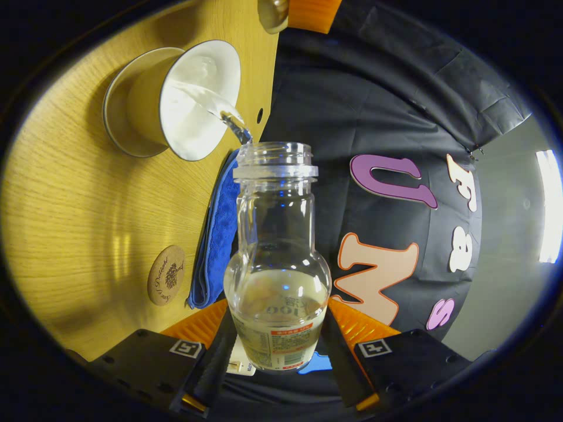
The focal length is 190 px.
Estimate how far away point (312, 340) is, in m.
0.10
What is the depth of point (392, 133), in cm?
65.0
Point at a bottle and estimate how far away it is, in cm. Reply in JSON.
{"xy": [277, 274], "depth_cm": 8.9}
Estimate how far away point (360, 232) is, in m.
0.57
